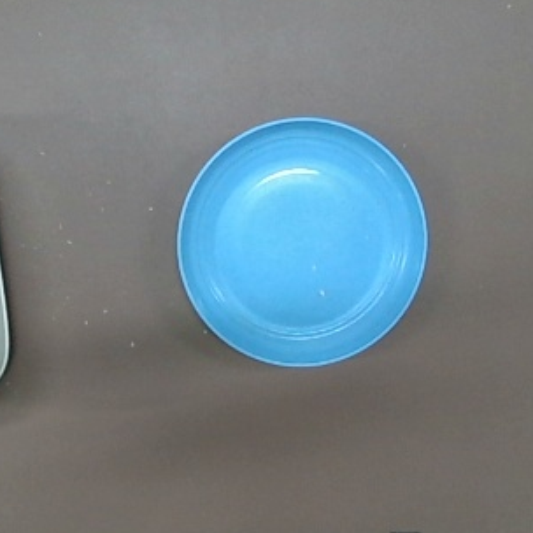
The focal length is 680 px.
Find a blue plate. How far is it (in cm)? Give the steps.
Position in the image: (304, 220)
Edge pixels: (213, 331), (389, 155)
Size in the image = √((389 - 213)² + (331 - 155)²) = 249 px
Actual size ≈ 19.7 cm
Distance from the camera = focal length × actual size / size in the image = 680 × 19.7 / 249 = 53.8 cm
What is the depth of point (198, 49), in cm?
53.6
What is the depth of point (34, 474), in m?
0.594
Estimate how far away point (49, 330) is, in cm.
57.2
